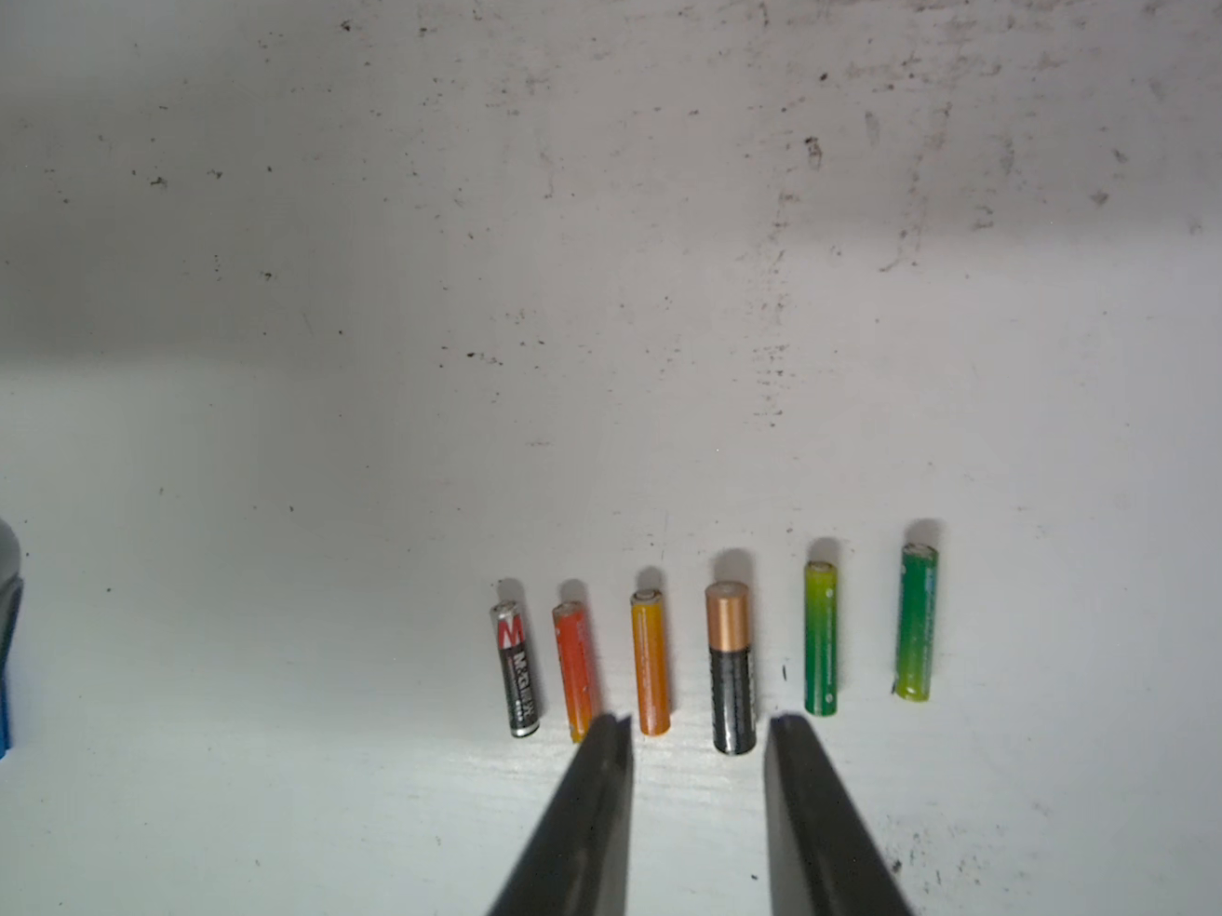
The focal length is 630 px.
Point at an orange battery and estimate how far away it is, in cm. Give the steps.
Pixel: (647, 603)
Edge pixels: (646, 589), (655, 735)
Span in pixels = sqrt((655 - 646)^2 + (735 - 589)^2) = 146 px
Real span: about 4.5 cm
Distance from the camera = focal length * real span / span in pixels = 630 * 4.5 / 146 = 19.4 cm
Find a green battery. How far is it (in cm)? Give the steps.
Pixel: (919, 557)
Edge pixels: (911, 700), (921, 544)
Span in pixels = sqrt((921 - 911)^2 + (700 - 544)^2) = 156 px
Real span: about 4.4 cm
Distance from the camera = focal length * real span / span in pixels = 630 * 4.4 / 156 = 17.8 cm
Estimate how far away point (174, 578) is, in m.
0.248
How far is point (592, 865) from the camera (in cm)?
7.0
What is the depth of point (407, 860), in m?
0.238
